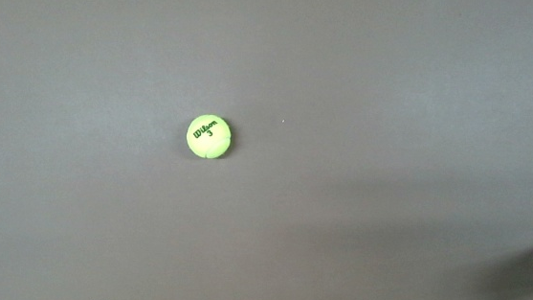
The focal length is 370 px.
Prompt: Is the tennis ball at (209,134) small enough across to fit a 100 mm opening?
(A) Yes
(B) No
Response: (A)

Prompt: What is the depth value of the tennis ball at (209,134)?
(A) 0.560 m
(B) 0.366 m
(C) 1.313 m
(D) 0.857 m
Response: (A)

